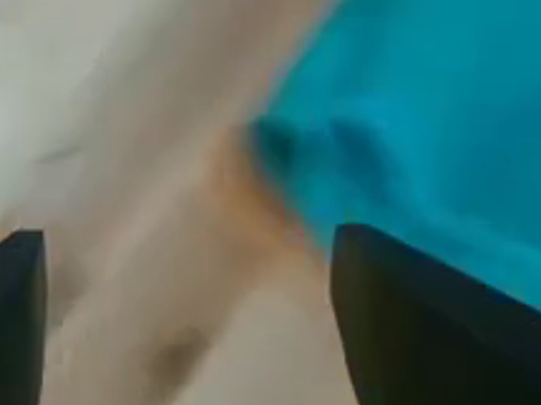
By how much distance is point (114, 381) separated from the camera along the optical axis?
263mm

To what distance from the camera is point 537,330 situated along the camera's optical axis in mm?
81

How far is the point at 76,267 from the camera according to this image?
261mm

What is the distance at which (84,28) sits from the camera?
0.874 ft

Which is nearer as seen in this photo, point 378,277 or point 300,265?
point 378,277

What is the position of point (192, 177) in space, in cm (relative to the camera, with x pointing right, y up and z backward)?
(-2.7, 0.8, -27.5)

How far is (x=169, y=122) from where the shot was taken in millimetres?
274

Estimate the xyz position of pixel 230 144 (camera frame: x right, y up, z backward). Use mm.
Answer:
(-14, 20, -279)

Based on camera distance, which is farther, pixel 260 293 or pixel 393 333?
pixel 260 293

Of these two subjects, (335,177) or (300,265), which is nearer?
(335,177)

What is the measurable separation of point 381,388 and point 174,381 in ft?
0.59

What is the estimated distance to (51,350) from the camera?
25.7 centimetres

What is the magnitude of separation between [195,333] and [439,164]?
0.10 metres

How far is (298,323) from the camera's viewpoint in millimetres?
283

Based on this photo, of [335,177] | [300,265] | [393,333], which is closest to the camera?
[393,333]

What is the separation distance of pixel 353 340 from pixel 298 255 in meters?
0.18

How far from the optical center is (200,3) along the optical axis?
28.0 cm

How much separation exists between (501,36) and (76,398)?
0.602 ft

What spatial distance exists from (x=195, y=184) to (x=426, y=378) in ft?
0.64

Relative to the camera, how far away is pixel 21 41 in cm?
26.0

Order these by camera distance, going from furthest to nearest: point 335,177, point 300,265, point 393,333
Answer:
point 300,265
point 335,177
point 393,333

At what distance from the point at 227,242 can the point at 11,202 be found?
73mm

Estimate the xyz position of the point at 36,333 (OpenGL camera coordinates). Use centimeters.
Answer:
(-2.8, -1.6, -9.5)
